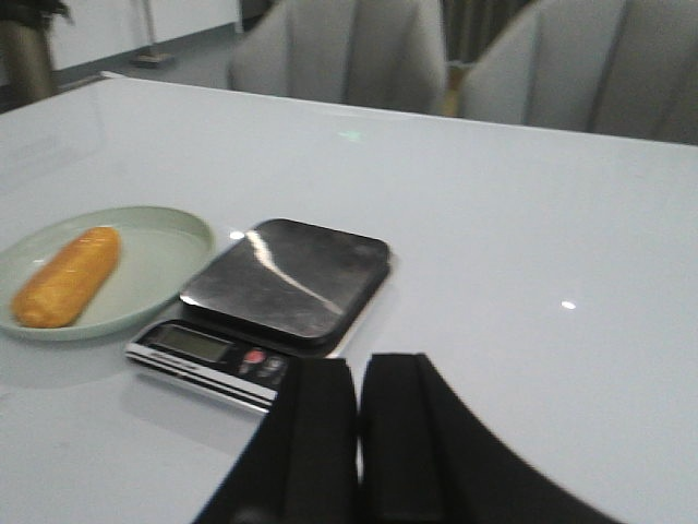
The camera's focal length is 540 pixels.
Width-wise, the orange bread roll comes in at 5 cm.
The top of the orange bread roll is 4 cm above the table.
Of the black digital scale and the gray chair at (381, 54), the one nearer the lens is the black digital scale.
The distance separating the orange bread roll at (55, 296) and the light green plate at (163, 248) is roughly 13 cm.
